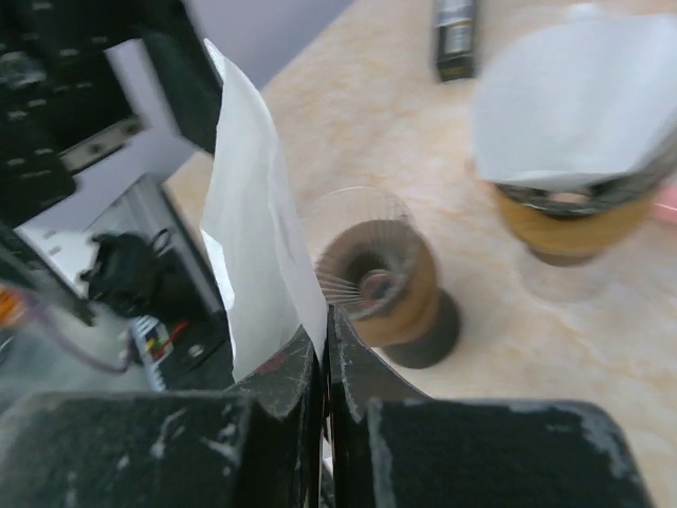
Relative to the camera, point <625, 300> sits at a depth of 36 centimeters.
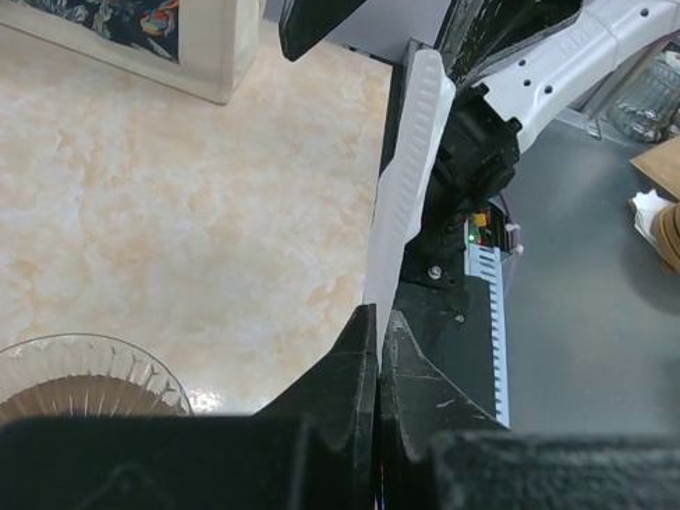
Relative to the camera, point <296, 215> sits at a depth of 55 centimeters.
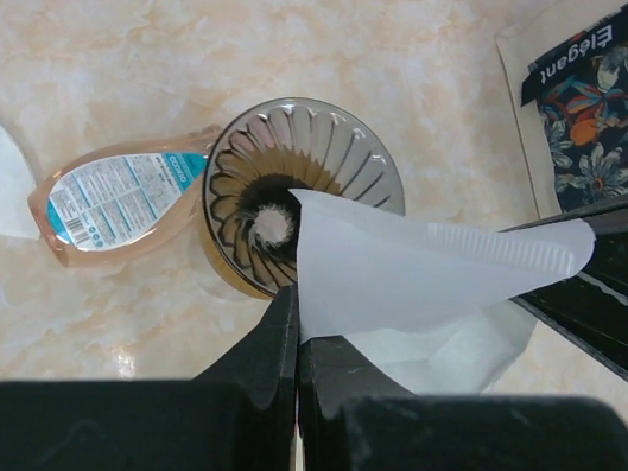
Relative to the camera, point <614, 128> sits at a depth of 48 centimeters.
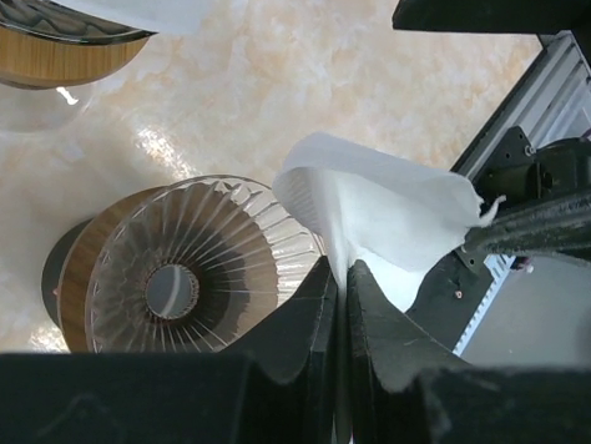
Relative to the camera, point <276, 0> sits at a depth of 43 centimeters.
